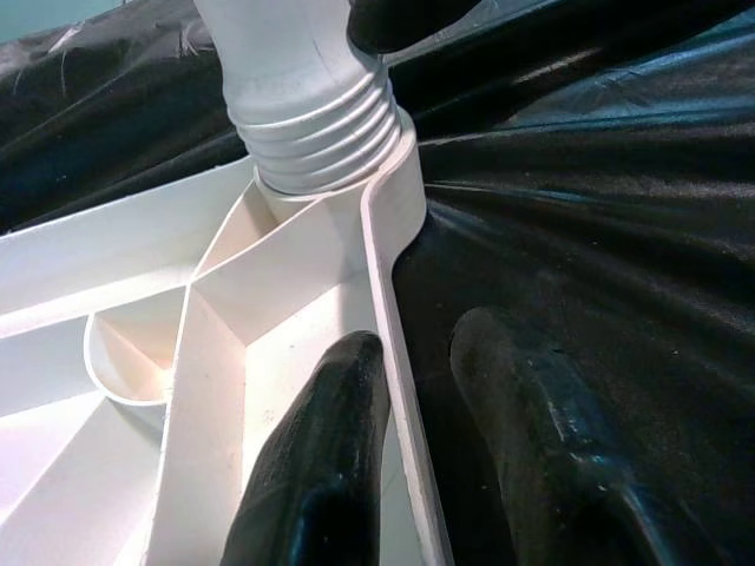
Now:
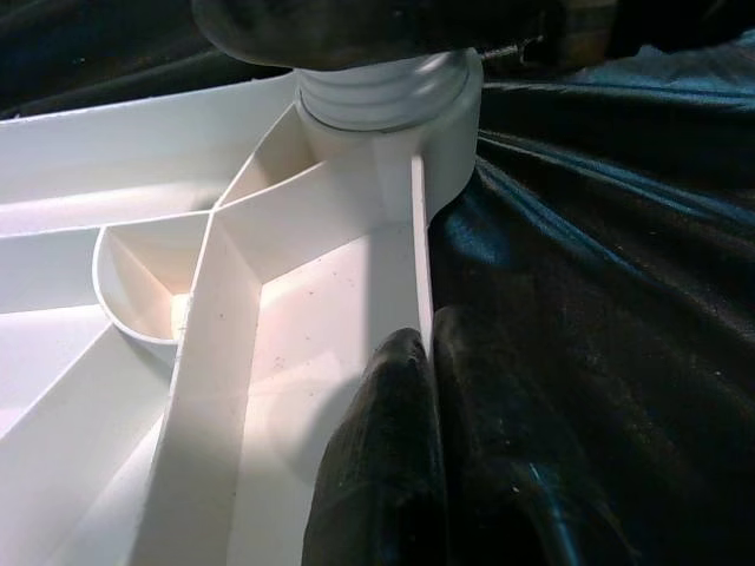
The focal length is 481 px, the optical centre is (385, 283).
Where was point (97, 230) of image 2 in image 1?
[86, 317]
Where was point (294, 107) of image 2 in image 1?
[254, 183]
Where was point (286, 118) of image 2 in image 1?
[248, 193]
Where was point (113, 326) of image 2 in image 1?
[106, 398]
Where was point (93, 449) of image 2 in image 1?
[92, 524]
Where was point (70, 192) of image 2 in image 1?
[62, 293]
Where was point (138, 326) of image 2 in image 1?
[128, 399]
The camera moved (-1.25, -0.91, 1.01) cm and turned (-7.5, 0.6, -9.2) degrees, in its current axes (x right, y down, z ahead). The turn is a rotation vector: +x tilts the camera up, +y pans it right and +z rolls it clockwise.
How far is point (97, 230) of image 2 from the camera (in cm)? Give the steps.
Same point in image 1: (86, 317)
Lens distortion: small
Corrected for the turn = (86, 317) rotated by (7.5, -0.6, 9.2) degrees = (81, 205)
Parallax in y = 205 - 230 = -25 px
Pixels from centre = 205 - 283 = -78 px
Depth = (focal length * move down - pixels from centre * move ahead) / parallax = (481 * (-0.91) - (-78) * 1.01) / (-25) = (-437.71 - (-78.78)) / (-25) = -358.93 / (-25) = 14.4 cm
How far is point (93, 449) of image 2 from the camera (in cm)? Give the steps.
Same point in image 1: (92, 524)
Lens distortion: small
Corrected for the turn = (92, 524) rotated by (7.5, -0.6, 9.2) degrees = (71, 404)
Parallax in y = 404 - 449 = -45 px
Pixels from centre = 404 - 283 = 121 px
Depth = (focal length * move down - pixels from centre * move ahead) / parallax = (481 * (-0.91) - 121 * 1.01) / (-45) = (-437.71 - 122.21) / (-45) = -559.92 / (-45) = 12.4 cm
